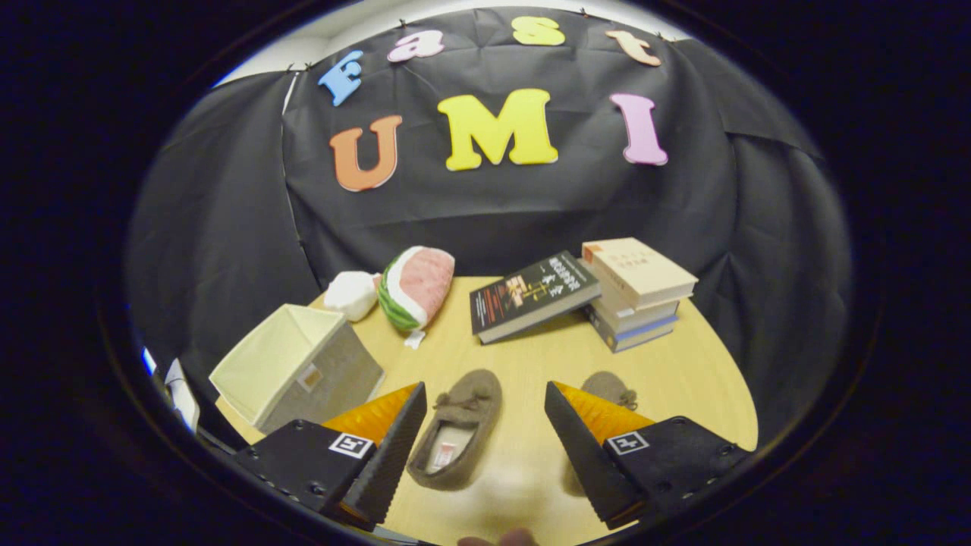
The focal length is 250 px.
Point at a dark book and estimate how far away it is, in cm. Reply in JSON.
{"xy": [532, 296], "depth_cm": 46.6}
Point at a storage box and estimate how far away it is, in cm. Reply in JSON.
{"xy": [298, 365], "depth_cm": 21.1}
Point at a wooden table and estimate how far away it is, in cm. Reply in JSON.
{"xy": [530, 356], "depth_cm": 41.8}
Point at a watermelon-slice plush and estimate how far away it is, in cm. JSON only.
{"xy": [415, 287], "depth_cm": 49.8}
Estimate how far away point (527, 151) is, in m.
0.628
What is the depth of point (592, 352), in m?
0.404
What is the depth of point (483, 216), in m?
0.738
